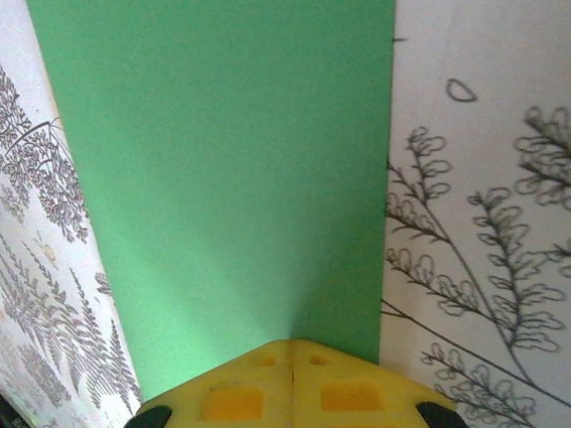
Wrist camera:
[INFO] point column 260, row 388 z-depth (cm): 7.0
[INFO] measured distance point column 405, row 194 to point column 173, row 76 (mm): 54
